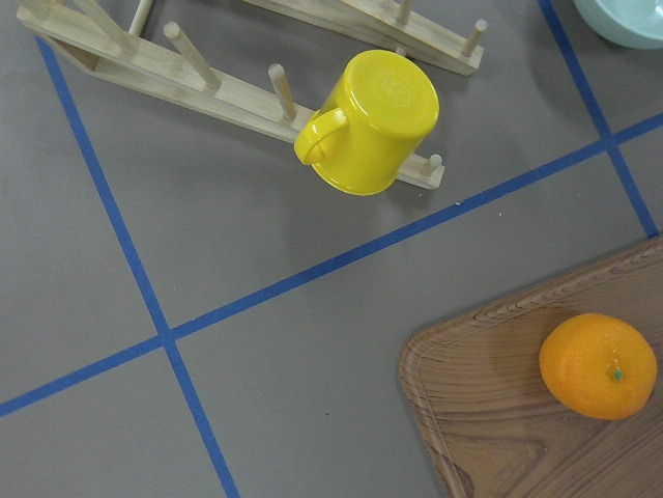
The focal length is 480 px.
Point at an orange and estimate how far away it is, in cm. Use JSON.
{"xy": [597, 363], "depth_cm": 32.3}
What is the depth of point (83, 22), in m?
0.315
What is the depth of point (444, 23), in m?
0.402
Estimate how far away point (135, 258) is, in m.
0.398
